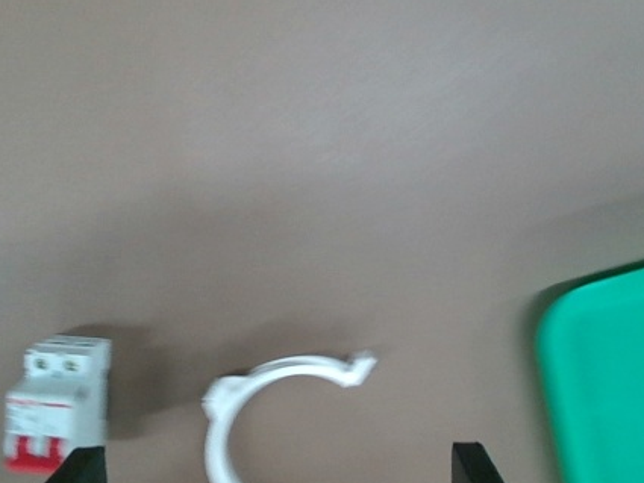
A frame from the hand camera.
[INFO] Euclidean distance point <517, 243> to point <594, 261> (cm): 5.6
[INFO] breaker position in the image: <59, 403>
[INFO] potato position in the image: not found
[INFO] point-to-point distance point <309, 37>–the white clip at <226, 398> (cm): 23.8
